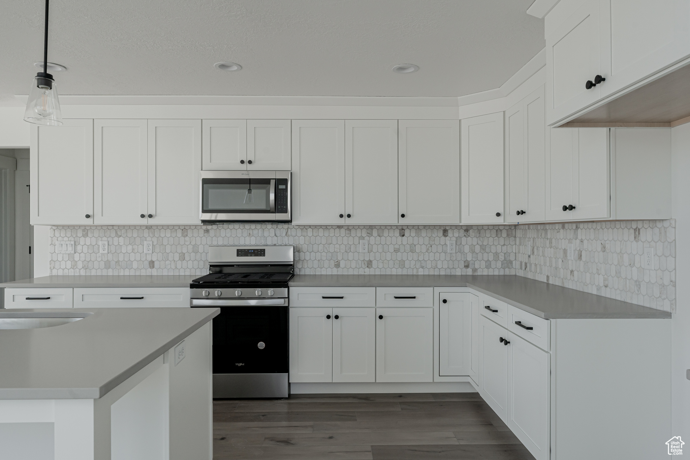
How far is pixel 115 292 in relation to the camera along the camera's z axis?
3223 mm

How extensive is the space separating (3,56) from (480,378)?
3.81 m

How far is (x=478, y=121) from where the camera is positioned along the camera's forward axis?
334 centimetres

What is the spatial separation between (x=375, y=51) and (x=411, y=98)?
0.93m

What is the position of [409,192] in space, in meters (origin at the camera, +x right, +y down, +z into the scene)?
(0.54, -0.32, 3.45)

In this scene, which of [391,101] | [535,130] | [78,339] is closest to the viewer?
[78,339]

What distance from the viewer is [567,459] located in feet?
6.40

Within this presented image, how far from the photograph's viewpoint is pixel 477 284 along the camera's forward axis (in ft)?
10.0

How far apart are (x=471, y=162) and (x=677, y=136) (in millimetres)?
1540

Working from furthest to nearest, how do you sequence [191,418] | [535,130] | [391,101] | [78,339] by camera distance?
[391,101] → [535,130] → [191,418] → [78,339]

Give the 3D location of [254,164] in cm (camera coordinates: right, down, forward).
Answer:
(-76, -55, 345)

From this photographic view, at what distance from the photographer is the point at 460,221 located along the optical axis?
136 inches

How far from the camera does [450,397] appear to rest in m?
3.21

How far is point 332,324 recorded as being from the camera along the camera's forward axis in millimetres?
3209

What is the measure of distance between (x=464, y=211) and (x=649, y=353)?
5.67 feet

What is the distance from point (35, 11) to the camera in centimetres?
204

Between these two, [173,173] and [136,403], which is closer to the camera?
[136,403]

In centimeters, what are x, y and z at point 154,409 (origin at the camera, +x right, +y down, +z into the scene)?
(-68, 65, 148)

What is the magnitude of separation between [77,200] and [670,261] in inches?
161

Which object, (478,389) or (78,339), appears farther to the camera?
(478,389)

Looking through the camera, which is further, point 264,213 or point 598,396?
point 264,213

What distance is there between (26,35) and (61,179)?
1.45 m

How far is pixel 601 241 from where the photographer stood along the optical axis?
2498mm
